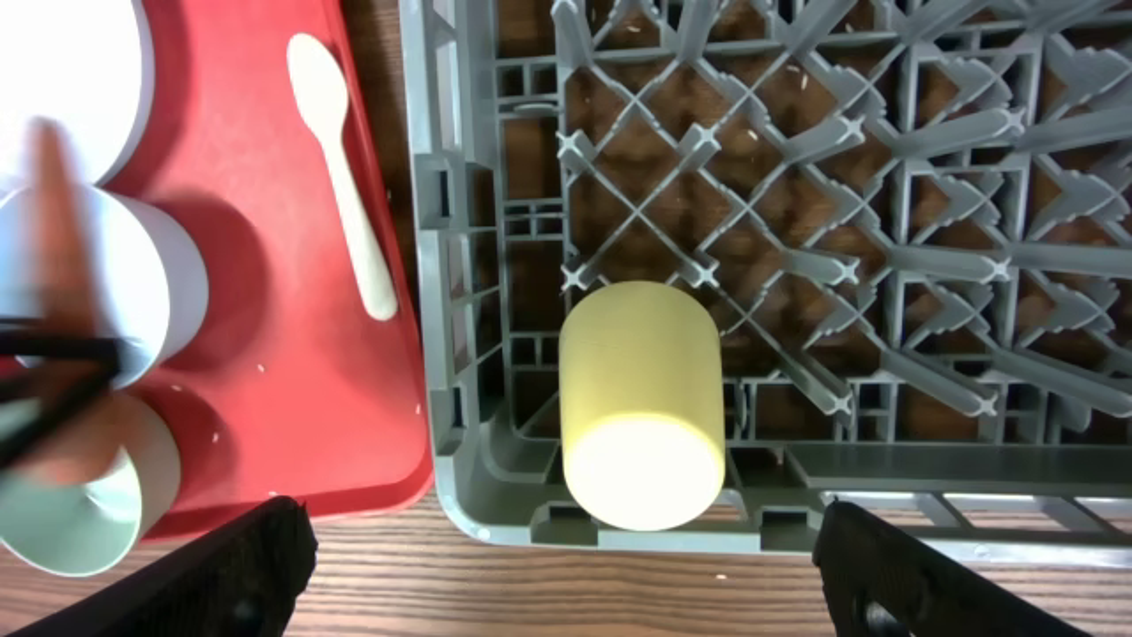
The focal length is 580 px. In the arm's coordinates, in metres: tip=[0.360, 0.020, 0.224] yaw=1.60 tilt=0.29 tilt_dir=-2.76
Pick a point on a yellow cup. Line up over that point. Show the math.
Yellow cup: pixel (641, 406)
Going straight down, the gripper lands at: (594, 364)
Offset right in the picture ~ 0.017 m
Offset up in the picture ~ -0.010 m
Picture right, in the arm's axes = (cos(yaw), sin(yaw)) = (cos(1.60), sin(1.60)) = (-0.029, 1.000)
Picture up, in the arm's axes = (-sin(yaw), cos(yaw)) = (-1.000, -0.029)
Move = offset right * picture right + offset up * picture up = 0.017 * (-0.029, 1.000) + (-0.010) * (-1.000, -0.029) = (0.010, 0.017) m
Goal = tip + move = (0.360, 0.020) + (0.010, 0.017) = (0.370, 0.037) m
Length of the move = sqrt(0.010**2 + 0.017**2) = 0.01972 m
Lined up before the move (within 0.02 m)? 0.01972 < 0.02, so yes
